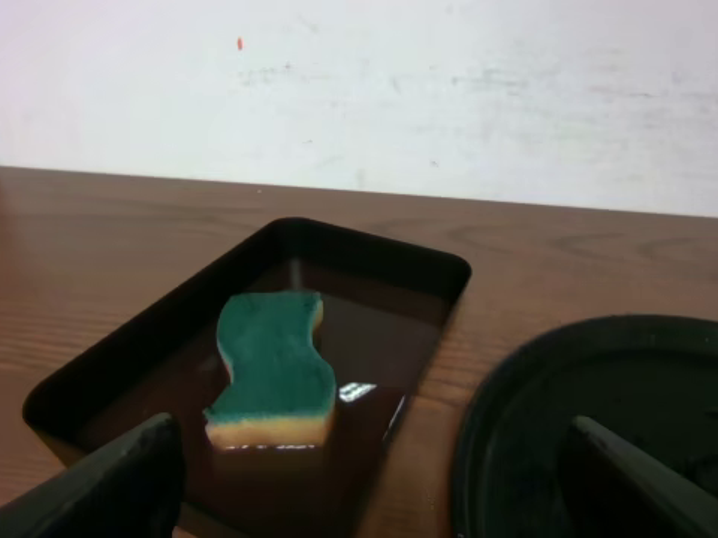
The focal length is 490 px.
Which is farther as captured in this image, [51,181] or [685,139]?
[51,181]

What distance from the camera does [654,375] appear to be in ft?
1.112

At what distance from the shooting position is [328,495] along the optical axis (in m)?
0.258

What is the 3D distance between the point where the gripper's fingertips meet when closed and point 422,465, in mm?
203

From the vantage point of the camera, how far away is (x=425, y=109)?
548 mm

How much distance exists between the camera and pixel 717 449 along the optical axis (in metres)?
0.286

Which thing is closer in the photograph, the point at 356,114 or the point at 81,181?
the point at 356,114

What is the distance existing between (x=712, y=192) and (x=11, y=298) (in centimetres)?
74.0

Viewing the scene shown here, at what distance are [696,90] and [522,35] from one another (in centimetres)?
20.1

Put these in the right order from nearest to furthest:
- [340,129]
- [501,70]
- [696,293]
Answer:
[696,293], [501,70], [340,129]

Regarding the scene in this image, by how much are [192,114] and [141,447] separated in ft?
1.859

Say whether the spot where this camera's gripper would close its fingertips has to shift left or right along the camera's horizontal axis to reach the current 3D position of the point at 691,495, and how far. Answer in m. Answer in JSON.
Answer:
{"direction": "right", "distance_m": 0.042}

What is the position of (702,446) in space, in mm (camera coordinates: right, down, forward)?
(210, 109, 288)

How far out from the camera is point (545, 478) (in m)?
0.267

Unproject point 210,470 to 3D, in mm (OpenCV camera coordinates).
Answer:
(-82, 111, 270)

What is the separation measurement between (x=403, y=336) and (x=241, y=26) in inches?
15.04

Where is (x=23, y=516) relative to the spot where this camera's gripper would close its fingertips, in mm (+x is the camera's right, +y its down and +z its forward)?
(-42, -4, -36)

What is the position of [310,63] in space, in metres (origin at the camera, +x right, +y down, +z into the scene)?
(-0.053, -0.226, 0.535)

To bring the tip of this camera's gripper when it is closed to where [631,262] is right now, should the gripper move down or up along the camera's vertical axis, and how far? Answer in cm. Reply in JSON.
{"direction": "up", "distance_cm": 4.1}

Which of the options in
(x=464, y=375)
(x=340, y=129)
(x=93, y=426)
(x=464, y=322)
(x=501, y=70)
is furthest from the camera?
(x=340, y=129)

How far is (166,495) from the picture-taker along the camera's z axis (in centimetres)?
9.1

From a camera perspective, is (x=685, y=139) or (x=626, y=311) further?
(x=685, y=139)

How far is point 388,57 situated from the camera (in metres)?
0.522

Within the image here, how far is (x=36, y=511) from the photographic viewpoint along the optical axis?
0.060m

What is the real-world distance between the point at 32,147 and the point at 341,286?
48.1cm

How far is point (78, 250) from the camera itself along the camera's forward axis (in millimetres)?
474

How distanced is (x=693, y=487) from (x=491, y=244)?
1.490 ft
